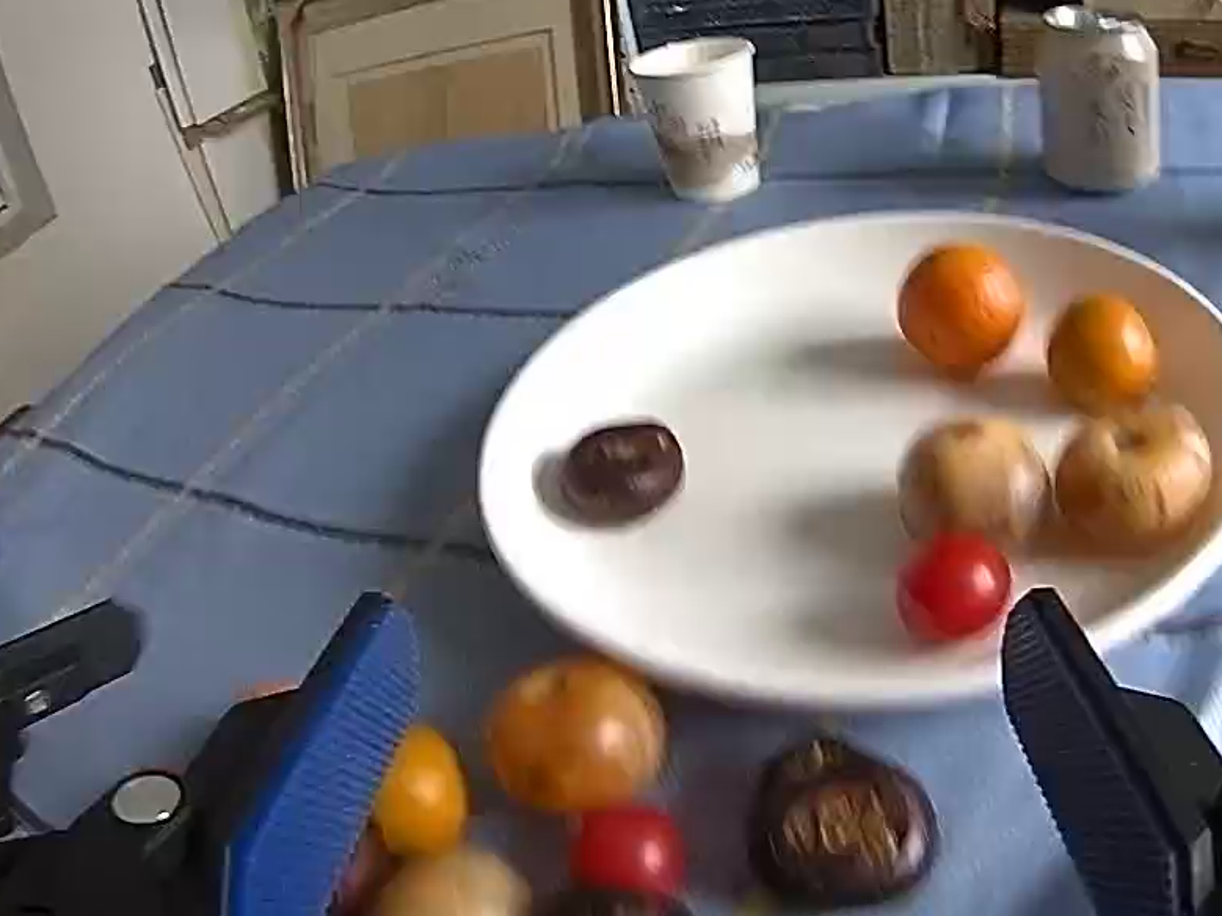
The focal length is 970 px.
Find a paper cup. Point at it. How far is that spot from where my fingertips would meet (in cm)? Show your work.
Where the fingertips would meet: at (721, 620), depth ≈ 12.9 cm
Paper cup: at (694, 88), depth ≈ 52.8 cm
Forward = object depth - fingertip depth = 52.8 - 12.9 = 39.9 cm
Right of the fingertips ≈ -1.2 cm
Down from the fingertips ≈ -18.5 cm
Total distance = sqrt(forward^2 + right^2 + down^2) = sqrt(39.9^2 + (-1.2)^2 + (-18.5)^2) = 44.0 cm
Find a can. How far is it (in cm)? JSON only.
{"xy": [1095, 60], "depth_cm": 44.2}
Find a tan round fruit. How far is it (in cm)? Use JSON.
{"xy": [1130, 477], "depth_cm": 24.7}
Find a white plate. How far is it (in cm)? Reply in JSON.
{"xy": [772, 356], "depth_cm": 39.0}
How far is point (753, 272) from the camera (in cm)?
41.1
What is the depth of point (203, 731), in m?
0.272
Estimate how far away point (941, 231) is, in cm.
40.4
